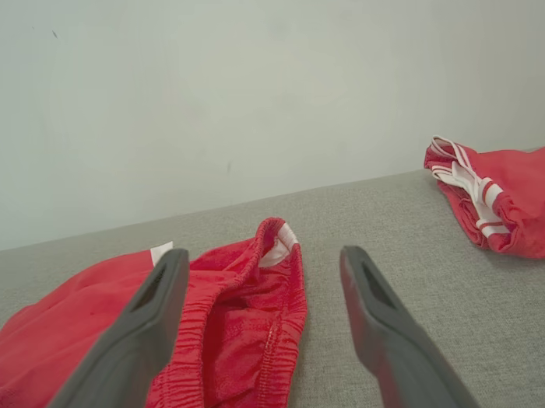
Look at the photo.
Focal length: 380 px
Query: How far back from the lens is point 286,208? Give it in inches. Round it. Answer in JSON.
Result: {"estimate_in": 16}
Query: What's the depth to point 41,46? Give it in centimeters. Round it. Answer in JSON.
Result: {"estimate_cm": 58}
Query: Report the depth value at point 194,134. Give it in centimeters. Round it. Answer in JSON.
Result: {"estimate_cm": 61}
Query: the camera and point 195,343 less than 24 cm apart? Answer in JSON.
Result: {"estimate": true}
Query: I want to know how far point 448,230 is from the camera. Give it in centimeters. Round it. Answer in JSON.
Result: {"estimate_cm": 30}
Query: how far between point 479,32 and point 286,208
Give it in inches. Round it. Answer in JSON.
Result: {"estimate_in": 15}
